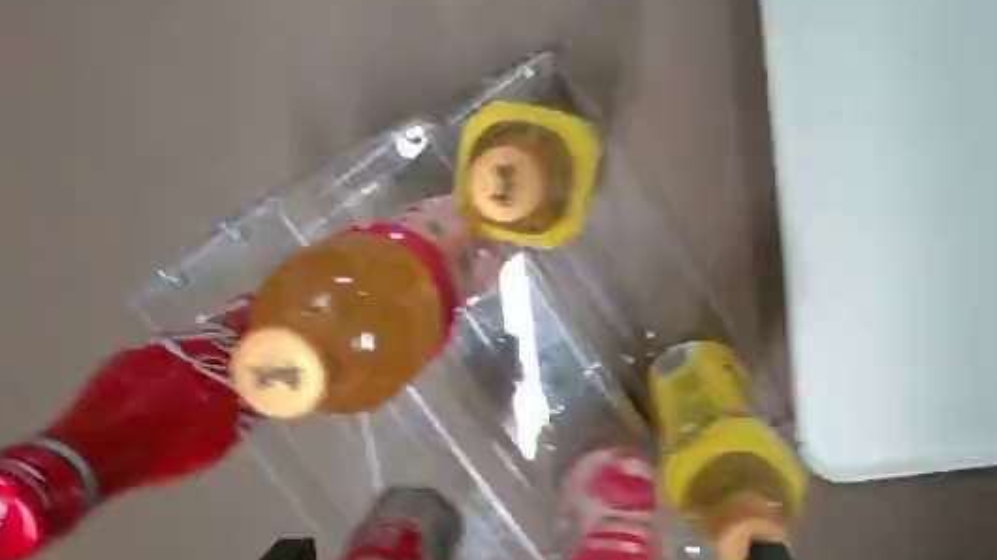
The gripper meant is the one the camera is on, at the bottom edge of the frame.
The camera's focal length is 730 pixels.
How far past the fingertips, in the pointing direction, is the white tray at (971, 25)? Round it. Spell it out.
Thirty-two centimetres
Which way, up or down in its own camera frame, should the end effector shift to point directly at the white tray at (971, 25)?
Up
Work out how far left or right the white tray at (971, 25) is from the claw. Round it. Spell it out.
Right: twenty-five centimetres
